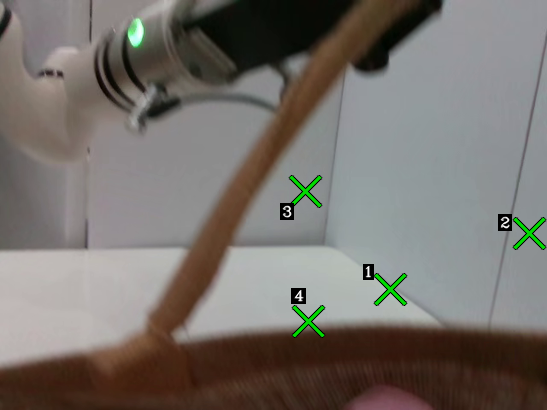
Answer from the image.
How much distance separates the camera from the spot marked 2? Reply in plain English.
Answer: Estimated at 53.1 centimetres.
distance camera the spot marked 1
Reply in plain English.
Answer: Roughly 74.9 centimetres.
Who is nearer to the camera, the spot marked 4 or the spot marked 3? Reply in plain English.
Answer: The closer one is the spot marked 4.
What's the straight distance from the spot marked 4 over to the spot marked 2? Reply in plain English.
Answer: They're about 26.2 centimetres apart.
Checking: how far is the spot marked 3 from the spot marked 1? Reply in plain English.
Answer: Best guess: 25.6 centimetres.
